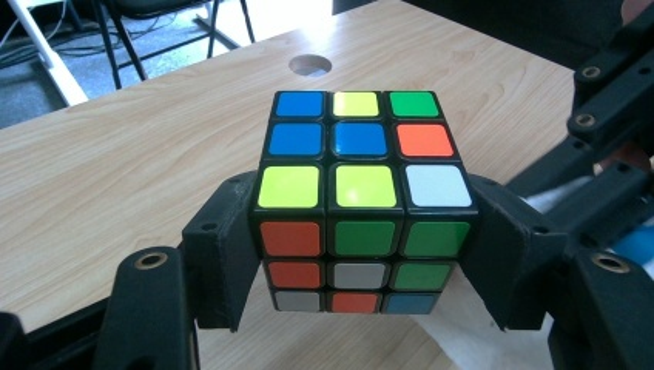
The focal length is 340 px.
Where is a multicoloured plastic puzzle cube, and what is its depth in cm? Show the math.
Pixel: (364, 213)
Opposite edges: (252, 202), (474, 202)
Span in the image = 474 - 252 = 222 px
True span ~ 5.0 cm
Distance from the camera = focal length * true span / span in the image = 340 * 5.0 / 222 = 7.7 cm
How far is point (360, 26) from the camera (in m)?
0.459
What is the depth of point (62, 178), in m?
0.258
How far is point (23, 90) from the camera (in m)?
1.312
